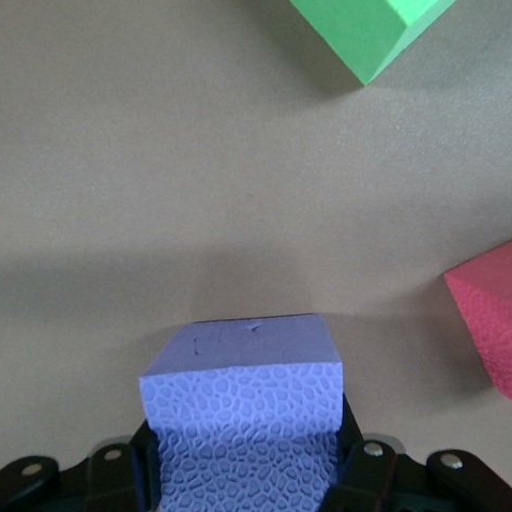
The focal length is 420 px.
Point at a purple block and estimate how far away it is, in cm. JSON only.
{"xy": [241, 395], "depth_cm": 12.0}
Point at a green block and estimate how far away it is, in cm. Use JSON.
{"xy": [367, 32], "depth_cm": 13.0}
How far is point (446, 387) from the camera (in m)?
0.188
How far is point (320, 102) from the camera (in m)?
0.171
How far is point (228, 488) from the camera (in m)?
0.122
